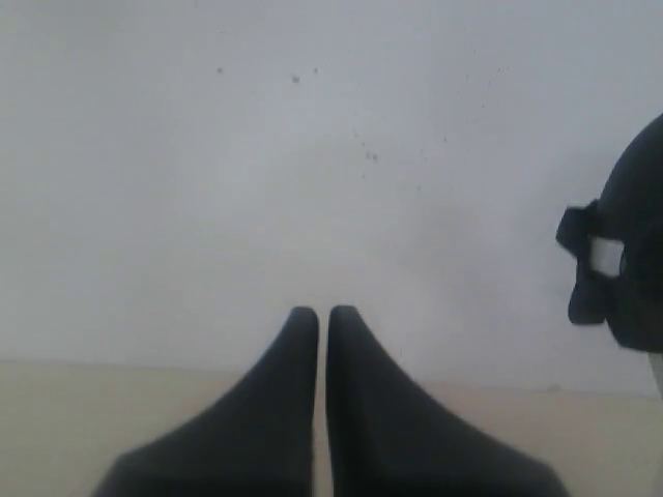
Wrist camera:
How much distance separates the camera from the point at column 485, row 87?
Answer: I'd estimate 62.2 cm.
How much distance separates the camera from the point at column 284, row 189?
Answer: I'd estimate 64.5 cm.
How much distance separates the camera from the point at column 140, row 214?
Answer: I'd estimate 64.6 cm.
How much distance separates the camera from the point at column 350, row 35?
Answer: I'd estimate 60.5 cm.
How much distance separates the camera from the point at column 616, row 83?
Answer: I'd estimate 62.3 cm.
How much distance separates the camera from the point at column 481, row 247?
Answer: I'd estimate 67.4 cm.
